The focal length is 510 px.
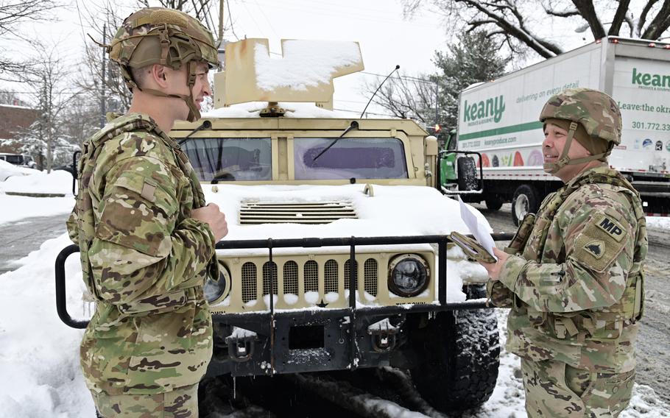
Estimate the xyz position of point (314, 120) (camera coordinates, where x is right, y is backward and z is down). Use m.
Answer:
(-0.16, -3.82, -0.66)

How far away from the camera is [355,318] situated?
2.44 m

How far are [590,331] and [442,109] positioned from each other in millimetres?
29726

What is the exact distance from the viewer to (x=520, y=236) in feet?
6.60

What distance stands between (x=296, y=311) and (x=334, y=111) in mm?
2267

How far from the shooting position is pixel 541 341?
1.74m

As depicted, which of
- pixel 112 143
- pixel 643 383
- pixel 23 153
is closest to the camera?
pixel 112 143

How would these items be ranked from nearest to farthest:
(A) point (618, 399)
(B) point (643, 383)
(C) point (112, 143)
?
(C) point (112, 143), (A) point (618, 399), (B) point (643, 383)

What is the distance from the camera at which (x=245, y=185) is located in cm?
357

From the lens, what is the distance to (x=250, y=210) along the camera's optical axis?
2980mm

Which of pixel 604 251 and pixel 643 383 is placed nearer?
pixel 604 251

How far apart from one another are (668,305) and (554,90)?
228 inches

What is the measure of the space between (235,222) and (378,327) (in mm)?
943

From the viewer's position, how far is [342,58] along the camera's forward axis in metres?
4.07

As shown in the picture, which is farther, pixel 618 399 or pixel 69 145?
pixel 69 145

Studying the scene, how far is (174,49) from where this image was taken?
1396mm

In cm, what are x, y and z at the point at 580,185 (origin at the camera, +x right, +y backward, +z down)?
(81, -170, -8)

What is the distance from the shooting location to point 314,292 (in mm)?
2545

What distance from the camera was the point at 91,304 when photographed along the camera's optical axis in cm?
357

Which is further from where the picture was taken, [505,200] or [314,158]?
[505,200]

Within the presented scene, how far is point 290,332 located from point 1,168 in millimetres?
27686

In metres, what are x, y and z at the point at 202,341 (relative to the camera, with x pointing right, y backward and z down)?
(-0.37, -1.45, 0.37)

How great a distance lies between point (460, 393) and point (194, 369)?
184 cm
